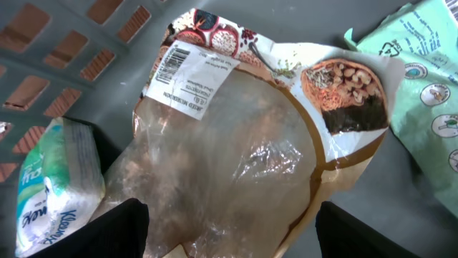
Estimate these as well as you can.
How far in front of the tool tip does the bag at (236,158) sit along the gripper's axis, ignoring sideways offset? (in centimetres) 2.4
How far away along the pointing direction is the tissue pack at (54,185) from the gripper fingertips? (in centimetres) 2.5
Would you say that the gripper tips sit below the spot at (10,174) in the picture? yes
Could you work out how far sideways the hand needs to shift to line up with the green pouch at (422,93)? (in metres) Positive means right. +0.105
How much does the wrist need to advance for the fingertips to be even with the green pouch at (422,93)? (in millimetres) 49
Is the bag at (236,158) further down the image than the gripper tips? no
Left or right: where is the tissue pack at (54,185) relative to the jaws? left
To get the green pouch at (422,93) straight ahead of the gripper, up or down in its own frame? up
